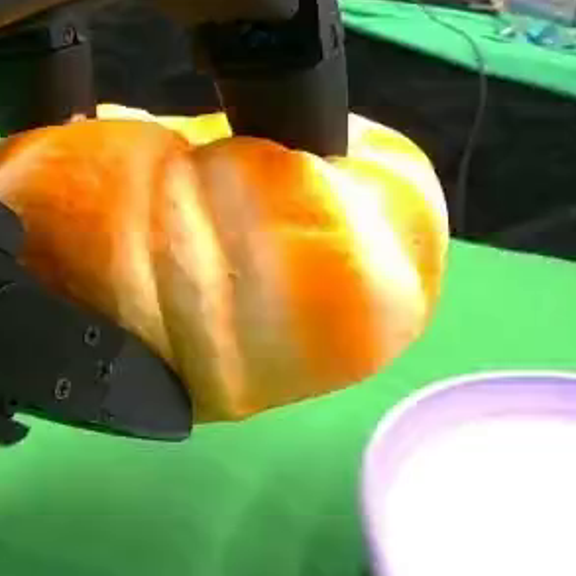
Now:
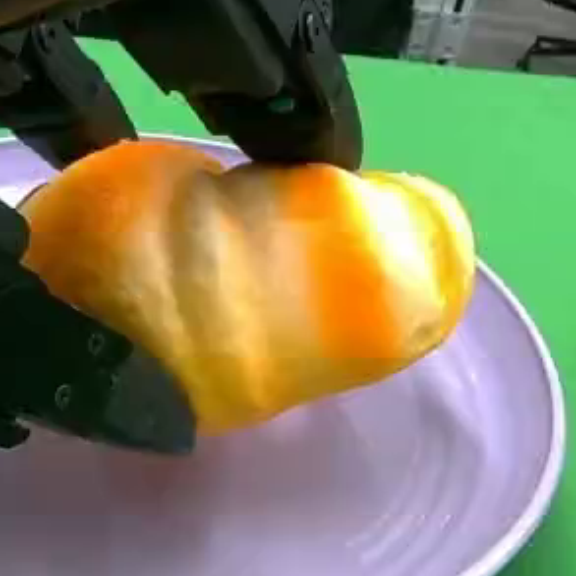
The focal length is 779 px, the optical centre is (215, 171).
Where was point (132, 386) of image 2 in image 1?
on the gripper
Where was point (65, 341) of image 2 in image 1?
on the gripper
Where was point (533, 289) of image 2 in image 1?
out of view
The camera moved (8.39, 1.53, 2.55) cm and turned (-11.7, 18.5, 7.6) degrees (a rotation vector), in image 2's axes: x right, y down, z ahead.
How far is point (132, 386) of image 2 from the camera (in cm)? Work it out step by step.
In image 1: it moves with the camera, so can't triangulate
Depth by eye ≈ 11.2 cm
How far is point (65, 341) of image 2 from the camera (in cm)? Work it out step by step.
In image 1: it moves with the camera, so can't triangulate
Depth by eye ≈ 10.2 cm
